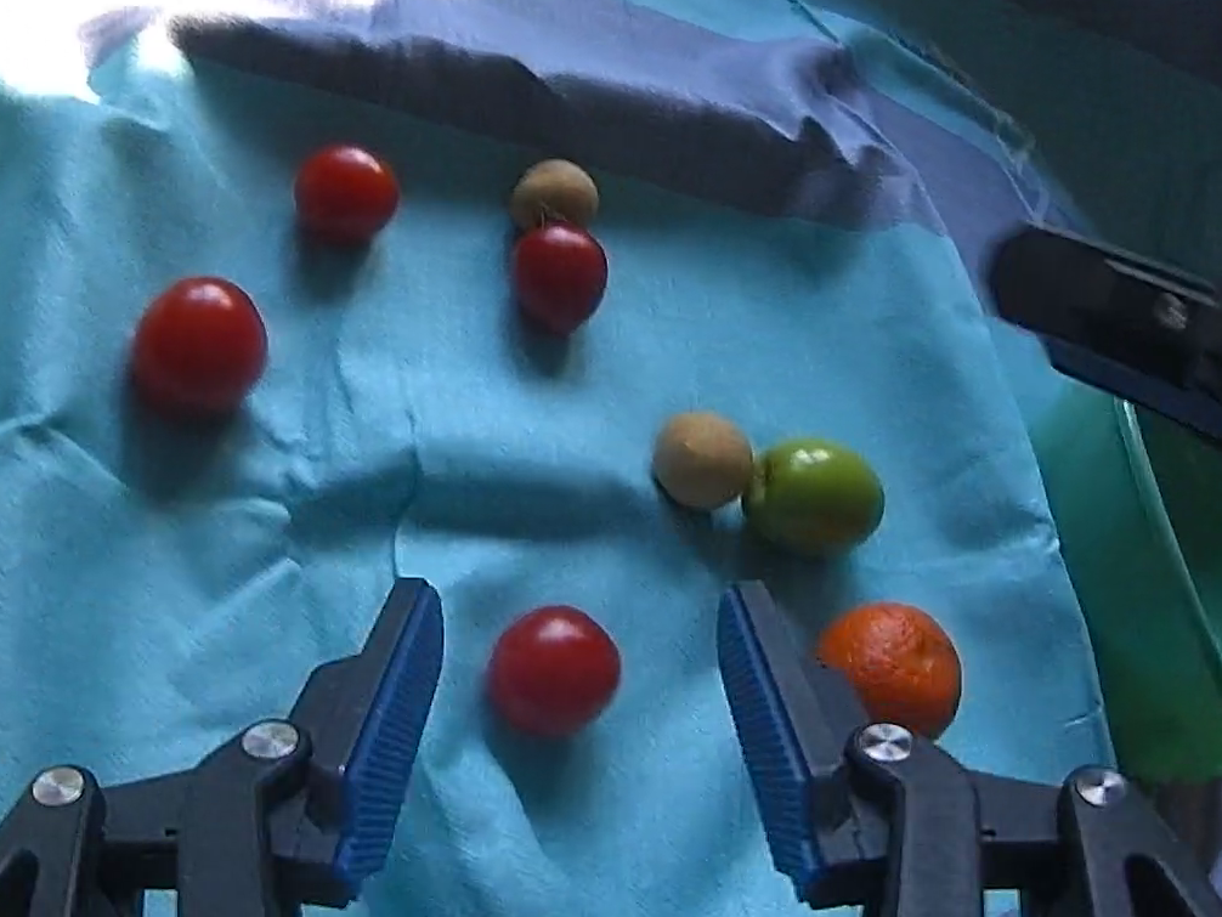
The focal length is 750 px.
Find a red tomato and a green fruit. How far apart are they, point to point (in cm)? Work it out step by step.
Red tomato: pixel (552, 667), depth ≈ 14.1 cm
Green fruit: pixel (815, 497), depth ≈ 18.8 cm
Gap across the image ≈ 7.2 cm
Depth gap = 18.8 - 14.1 = 4.7 cm
Total distance = sqrt(gap across the image^2 + depth gap^2) = sqrt(7.2^2 + 4.7^2) = 8.6 cm
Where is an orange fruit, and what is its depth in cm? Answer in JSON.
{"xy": [895, 656], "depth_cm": 16.2}
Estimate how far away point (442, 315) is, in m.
0.198
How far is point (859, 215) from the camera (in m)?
0.273
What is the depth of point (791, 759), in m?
0.076
